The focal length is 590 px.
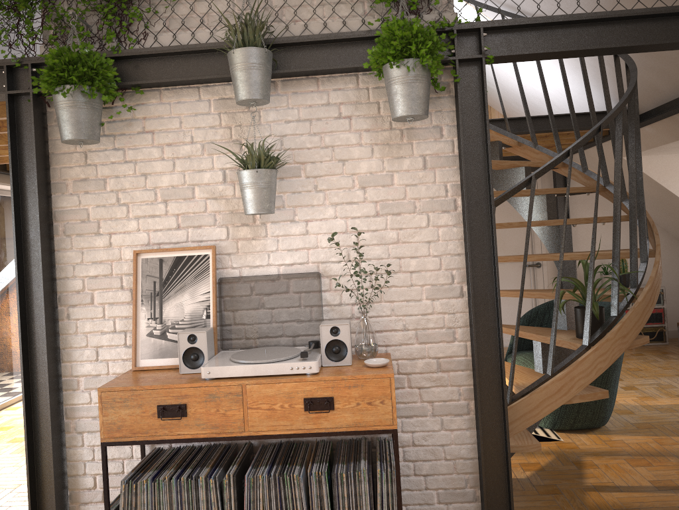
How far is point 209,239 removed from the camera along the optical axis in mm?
2949

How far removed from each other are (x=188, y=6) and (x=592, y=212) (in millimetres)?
6104

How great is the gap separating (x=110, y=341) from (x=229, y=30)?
1649 millimetres

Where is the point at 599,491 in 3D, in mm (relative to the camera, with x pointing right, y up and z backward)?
(1481, -1491, -3352)

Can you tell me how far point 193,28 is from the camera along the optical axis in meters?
2.96

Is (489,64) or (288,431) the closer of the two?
(288,431)

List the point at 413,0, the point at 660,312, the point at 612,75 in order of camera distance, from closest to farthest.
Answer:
the point at 413,0, the point at 612,75, the point at 660,312

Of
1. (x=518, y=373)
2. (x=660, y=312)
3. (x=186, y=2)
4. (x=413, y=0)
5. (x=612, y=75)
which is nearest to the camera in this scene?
(x=413, y=0)

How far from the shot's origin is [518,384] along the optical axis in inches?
129

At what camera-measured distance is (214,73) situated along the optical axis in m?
2.91

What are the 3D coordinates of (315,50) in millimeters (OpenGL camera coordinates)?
(-119, 879, -2887)

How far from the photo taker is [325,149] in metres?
2.92

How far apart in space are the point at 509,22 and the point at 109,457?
9.61ft

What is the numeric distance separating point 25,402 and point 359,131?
2.12m

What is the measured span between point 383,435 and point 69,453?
159 centimetres

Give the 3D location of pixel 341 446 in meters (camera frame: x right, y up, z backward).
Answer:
(0.01, -1.02, -2.77)

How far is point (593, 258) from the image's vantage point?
3105 millimetres

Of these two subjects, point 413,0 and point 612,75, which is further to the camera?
point 612,75

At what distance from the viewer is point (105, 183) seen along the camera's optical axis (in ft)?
9.77

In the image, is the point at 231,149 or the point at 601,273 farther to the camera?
the point at 601,273

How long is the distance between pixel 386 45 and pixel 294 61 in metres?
0.50

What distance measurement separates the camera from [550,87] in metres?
5.84

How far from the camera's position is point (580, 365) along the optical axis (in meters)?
3.00
